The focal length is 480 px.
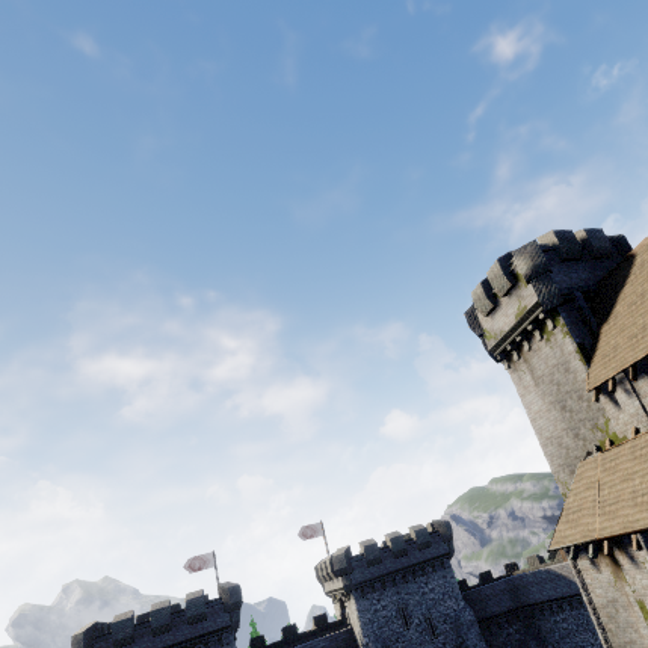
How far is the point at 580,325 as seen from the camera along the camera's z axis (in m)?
23.1

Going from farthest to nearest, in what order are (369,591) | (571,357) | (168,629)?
(369,591) → (168,629) → (571,357)

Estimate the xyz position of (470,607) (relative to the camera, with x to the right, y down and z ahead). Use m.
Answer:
(13.63, 26.29, 41.87)

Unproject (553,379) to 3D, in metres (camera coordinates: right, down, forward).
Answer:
(12.31, 3.03, 24.23)

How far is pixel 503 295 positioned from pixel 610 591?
1528 cm

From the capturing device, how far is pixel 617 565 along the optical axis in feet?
57.3

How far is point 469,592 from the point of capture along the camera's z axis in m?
43.8

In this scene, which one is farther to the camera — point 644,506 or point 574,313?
point 574,313

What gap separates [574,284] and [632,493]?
1118cm

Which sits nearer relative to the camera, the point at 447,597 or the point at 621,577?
the point at 621,577

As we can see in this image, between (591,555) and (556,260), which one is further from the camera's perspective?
(556,260)

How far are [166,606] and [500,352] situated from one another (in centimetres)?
3189

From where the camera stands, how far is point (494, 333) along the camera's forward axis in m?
28.0

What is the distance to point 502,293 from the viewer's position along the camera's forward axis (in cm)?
2646

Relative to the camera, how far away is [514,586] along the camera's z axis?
43479mm

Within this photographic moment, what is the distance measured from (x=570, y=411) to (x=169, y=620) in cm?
3353

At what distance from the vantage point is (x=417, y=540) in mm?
43091

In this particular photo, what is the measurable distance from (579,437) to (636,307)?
7143mm

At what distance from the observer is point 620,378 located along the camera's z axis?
19.8 meters

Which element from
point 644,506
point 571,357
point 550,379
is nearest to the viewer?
point 644,506

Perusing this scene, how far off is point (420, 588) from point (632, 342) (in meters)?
32.7

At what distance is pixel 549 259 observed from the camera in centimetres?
2455

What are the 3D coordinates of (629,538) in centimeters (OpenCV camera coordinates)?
(1175, 828, 1678)
